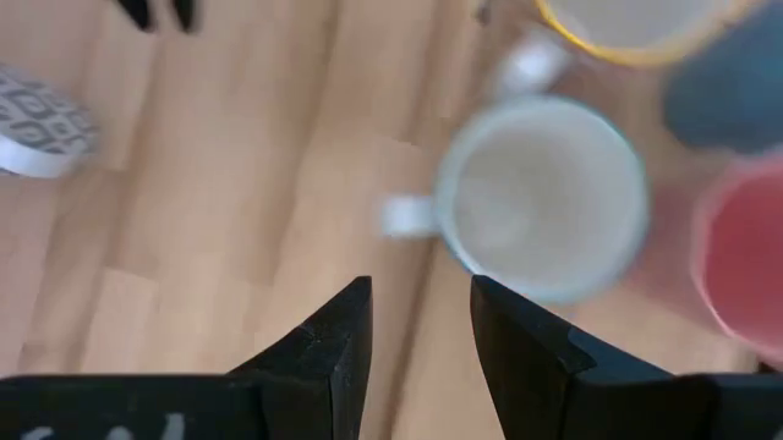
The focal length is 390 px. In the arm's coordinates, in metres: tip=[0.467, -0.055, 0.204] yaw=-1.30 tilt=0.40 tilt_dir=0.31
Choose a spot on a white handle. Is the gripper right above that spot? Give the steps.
White handle: at (540, 59)
Where the gripper would land: (407, 255)
Gap right in the picture ≈ 0.054 m
Gap up in the picture ≈ 0.092 m
Picture right, in the arm's axes = (cos(yaw), sin(yaw)) = (cos(-1.30), sin(-1.30)) = (0.267, -0.964)
Picture up, in the arm's axes = (-sin(yaw), cos(yaw)) = (0.964, 0.267)
Move = gap right · picture right + gap up · picture up = 0.054 · (0.267, -0.964) + 0.092 · (0.964, 0.267) = (0.103, -0.027) m
Goal = tip + move = (0.467, -0.055) + (0.103, -0.027) = (0.570, -0.082) m
Distance to move = √(0.103² + (-0.027)²) = 0.106 m
Lined up (within 0.02 m)? 0.106 ≥ 0.02, so no
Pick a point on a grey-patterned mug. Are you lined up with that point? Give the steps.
Grey-patterned mug: at (47, 127)
Where the gripper would land: (407, 255)
Gap right in the picture ≈ -0.237 m
Gap up in the picture ≈ 0.086 m
Picture right, in the arm's axes = (cos(yaw), sin(yaw)) = (cos(-1.30), sin(-1.30)) = (0.267, -0.964)
Picture up, in the arm's axes = (-sin(yaw), cos(yaw)) = (0.964, 0.267)
Move = gap right · picture right + gap up · picture up = -0.237 · (0.267, -0.964) + 0.086 · (0.964, 0.267) = (0.020, 0.251) m
Goal = tip + move = (0.467, -0.055) + (0.020, 0.251) = (0.487, 0.196) m
Distance to move = √(0.020² + 0.251²) = 0.252 m
Lined up (within 0.02 m)? 0.252 ≥ 0.02, so no
